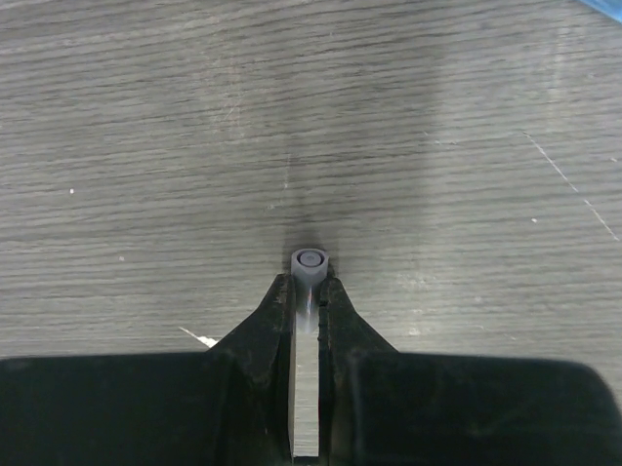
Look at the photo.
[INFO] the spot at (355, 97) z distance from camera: 4 inches
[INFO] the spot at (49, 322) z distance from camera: 7 inches
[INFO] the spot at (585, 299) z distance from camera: 6 inches
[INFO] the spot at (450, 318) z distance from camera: 6 inches
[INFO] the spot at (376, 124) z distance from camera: 5 inches
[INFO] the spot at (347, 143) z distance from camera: 5 inches
